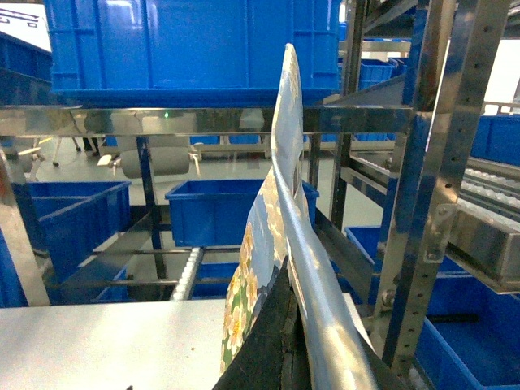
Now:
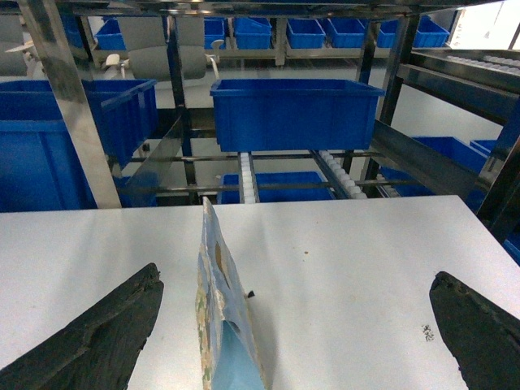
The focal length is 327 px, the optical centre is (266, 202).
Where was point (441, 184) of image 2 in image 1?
[362, 278]
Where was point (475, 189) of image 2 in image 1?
[373, 287]
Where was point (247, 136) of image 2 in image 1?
[198, 234]
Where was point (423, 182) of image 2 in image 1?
[347, 275]
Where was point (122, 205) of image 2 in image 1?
[51, 303]
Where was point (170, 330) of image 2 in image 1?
out of view
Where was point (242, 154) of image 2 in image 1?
[194, 249]
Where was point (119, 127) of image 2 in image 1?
[80, 227]
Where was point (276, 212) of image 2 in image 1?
[181, 310]
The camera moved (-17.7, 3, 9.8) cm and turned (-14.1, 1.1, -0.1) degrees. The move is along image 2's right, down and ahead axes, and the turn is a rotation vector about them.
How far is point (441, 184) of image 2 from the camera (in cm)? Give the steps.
In image 1: (362, 278)
Lens distortion: small
With the camera's turn undone = (362, 278) rotated by (14.1, -1.1, 0.1) degrees = (353, 196)
Shift in x = 353 - 441 = -88 px
Pixels from centre = 353 - 266 = 87 px
Depth = (focal length * move right - pixels from centre * move ahead) / shift = (327 * (-17.7) - 87 * 9.8) / (-88) = (-5787.9 - 852.6) / (-88) = -6640.5 / (-88) = 75.5 cm
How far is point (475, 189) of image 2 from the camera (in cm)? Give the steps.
In image 1: (373, 287)
Lens distortion: small
With the camera's turn undone = (373, 287) rotated by (14.1, -1.1, 0.1) degrees = (363, 205)
Shift in x = 363 - 475 = -112 px
Pixels from centre = 363 - 266 = 97 px
Depth = (focal length * move right - pixels from centre * move ahead) / shift = (327 * (-17.7) - 97 * 9.8) / (-112) = (-5787.9 - 950.6) / (-112) = -6738.5 / (-112) = 60.2 cm
